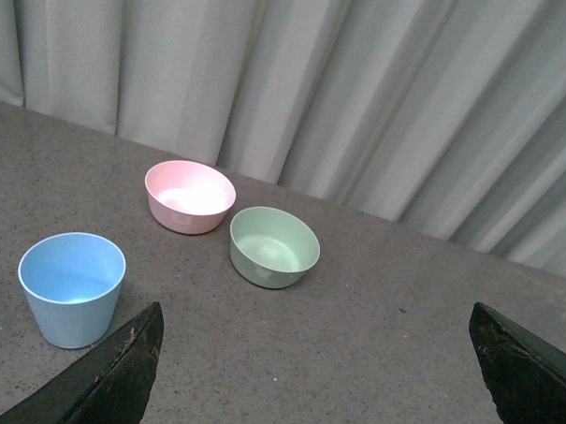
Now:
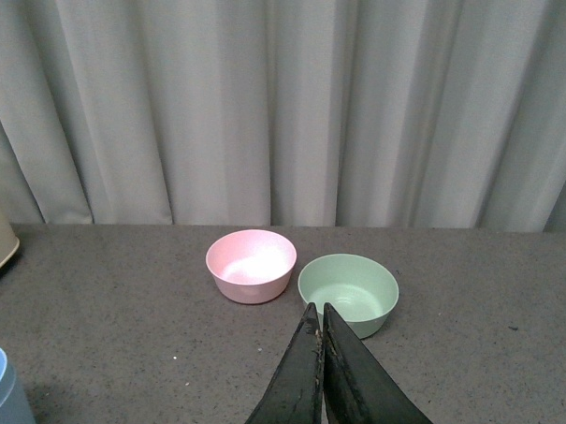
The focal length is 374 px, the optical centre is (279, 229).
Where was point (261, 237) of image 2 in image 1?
[205, 173]
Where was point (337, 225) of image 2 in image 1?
[278, 184]
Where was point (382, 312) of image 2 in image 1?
[298, 269]
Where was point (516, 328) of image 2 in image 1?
[404, 311]
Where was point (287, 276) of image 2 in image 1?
[221, 216]
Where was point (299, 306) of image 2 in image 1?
[225, 246]
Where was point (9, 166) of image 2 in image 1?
out of view
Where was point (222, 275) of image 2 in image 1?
[157, 197]
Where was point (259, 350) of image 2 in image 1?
[177, 276]
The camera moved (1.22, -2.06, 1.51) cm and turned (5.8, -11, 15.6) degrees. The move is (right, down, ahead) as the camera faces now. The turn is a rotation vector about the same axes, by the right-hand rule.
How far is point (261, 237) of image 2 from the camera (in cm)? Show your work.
In image 1: (205, 173)
Lens distortion: small
With the camera's turn undone = (205, 173) rotated by (-5.8, 11, -15.6) degrees = (270, 223)
Parallax in y = 223 - 237 = -14 px
Pixels from centre = 223 - 229 = -6 px
Depth = (focal length · move down - pixels from centre · move ahead) / parallax = (374 · (-2.06) - (-6) · 1.51) / (-14) = (-770.44 - (-9.06)) / (-14) = -761.38 / (-14) = 54.4 cm
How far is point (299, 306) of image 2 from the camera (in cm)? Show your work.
In image 1: (225, 246)
Lens distortion: small
With the camera's turn undone = (225, 246) rotated by (-5.8, 11, -15.6) degrees = (308, 288)
Parallax in y = 288 - 306 = -18 px
Pixels from centre = 288 - 229 = 59 px
Depth = (focal length · move down - pixels from centre · move ahead) / parallax = (374 · (-2.06) - 59 · 1.51) / (-18) = (-770.44 - 89.09) / (-18) = -859.53 / (-18) = 47.8 cm
